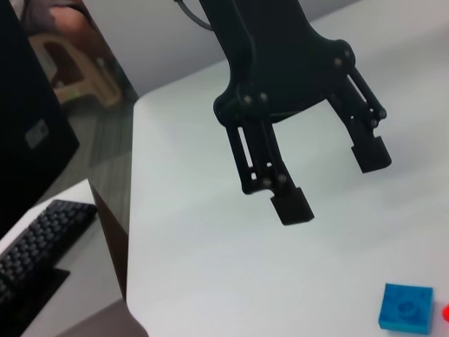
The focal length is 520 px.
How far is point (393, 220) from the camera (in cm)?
42.4
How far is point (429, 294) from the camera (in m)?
0.354
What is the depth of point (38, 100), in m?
0.872
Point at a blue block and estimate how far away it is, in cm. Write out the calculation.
Location: (406, 308)
Endpoints: (403, 333), (409, 285)
Size in the image = √((409 - 403)² + (333 - 285)²) = 48 px
Actual size ≈ 3.3 cm
Depth = focal length · actual size / size in the image = 520 · 3.3 / 48 = 35.8 cm
